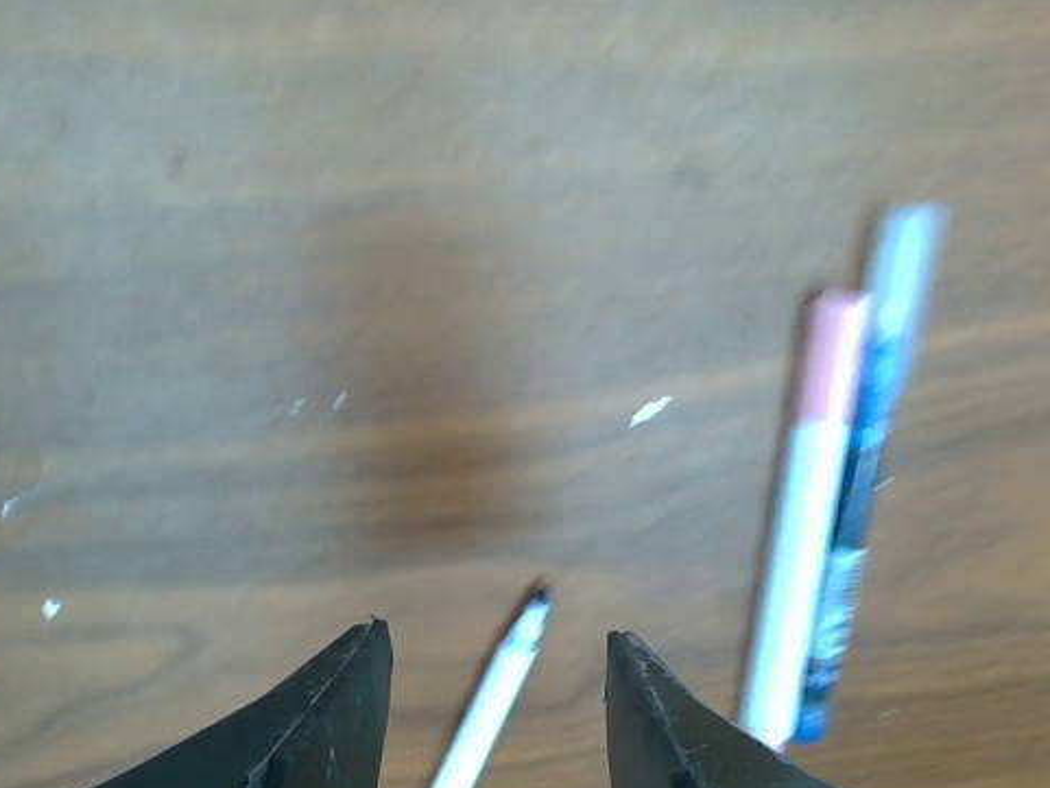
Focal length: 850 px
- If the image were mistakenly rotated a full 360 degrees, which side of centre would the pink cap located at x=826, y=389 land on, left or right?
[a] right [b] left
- a
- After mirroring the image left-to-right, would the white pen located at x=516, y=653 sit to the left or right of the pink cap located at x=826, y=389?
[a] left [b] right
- b
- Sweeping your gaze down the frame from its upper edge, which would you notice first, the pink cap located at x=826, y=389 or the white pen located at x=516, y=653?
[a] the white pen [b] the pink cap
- b
